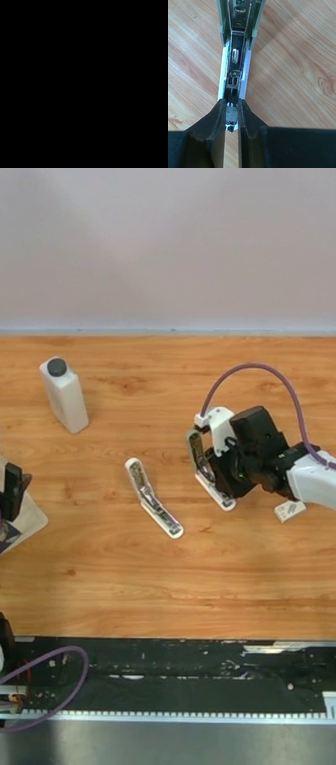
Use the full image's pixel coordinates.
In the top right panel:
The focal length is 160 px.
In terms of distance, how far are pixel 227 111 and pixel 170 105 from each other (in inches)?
2.99

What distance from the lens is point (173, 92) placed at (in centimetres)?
17.7

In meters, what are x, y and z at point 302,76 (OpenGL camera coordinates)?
(0.055, 0.009, -0.185)

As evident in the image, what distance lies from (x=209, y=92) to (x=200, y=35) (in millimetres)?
64

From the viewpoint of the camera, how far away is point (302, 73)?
18.4cm

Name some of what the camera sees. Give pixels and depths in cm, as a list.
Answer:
- sage-green stapler [240, 22]: 11.9 cm

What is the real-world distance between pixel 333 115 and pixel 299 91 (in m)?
0.05

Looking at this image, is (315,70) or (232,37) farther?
(315,70)

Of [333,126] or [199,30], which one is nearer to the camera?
[199,30]

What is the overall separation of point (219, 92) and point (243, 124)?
9.3cm

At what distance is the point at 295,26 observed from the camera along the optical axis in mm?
175

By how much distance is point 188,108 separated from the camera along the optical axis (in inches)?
7.14

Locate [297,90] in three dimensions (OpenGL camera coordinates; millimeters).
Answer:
(50, -7, -187)

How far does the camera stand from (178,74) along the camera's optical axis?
0.17 metres

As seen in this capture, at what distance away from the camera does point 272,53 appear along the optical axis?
178mm

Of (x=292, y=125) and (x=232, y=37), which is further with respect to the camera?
(x=292, y=125)

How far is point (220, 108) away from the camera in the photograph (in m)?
0.11

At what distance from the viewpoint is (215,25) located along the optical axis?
167 millimetres
